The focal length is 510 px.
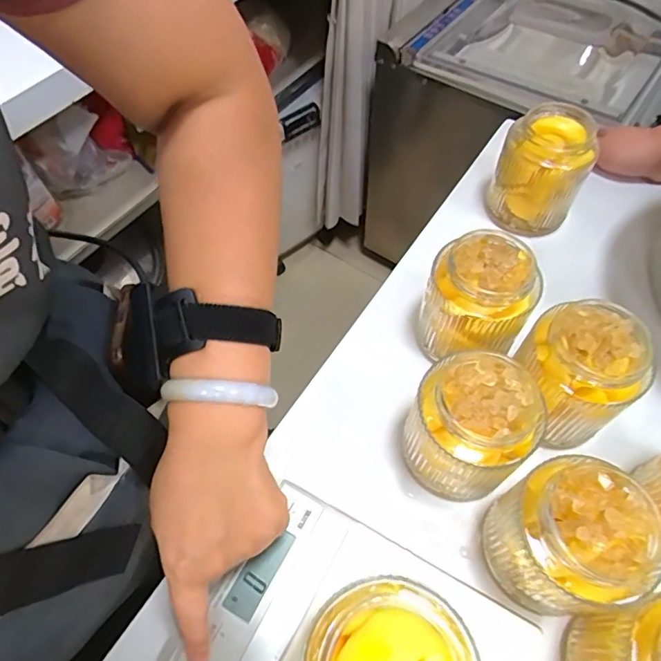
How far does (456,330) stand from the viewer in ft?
1.389

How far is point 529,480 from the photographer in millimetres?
335

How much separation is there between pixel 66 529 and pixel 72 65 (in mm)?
245

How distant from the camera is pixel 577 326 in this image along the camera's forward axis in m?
0.368

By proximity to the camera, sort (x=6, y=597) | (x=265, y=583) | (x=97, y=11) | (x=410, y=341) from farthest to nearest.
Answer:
1. (x=410, y=341)
2. (x=265, y=583)
3. (x=6, y=597)
4. (x=97, y=11)

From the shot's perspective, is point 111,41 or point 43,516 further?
point 43,516

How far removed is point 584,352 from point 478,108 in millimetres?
805

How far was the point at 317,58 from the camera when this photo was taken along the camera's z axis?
3.689ft

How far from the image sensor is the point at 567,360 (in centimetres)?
35.2

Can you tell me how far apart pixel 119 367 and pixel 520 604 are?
1.049 feet

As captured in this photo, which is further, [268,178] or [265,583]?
[265,583]

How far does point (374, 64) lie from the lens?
1.111 m

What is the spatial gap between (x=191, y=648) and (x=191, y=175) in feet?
0.956

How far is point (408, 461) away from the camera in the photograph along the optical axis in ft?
1.332

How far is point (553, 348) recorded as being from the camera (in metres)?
0.359

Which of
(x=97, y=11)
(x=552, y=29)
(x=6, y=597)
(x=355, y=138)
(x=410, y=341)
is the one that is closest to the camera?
(x=97, y=11)

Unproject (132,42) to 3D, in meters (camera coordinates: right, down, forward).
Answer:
(-0.092, -0.134, 0.236)

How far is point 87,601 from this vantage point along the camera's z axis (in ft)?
1.027

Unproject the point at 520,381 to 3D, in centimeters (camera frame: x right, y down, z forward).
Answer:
(12.8, 3.4, 34.1)

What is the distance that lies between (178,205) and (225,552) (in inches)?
7.89

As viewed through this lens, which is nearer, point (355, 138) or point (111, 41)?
point (111, 41)

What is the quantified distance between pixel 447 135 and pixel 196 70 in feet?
3.182

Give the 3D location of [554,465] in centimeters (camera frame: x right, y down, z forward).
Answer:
(14.4, 8.7, 32.6)
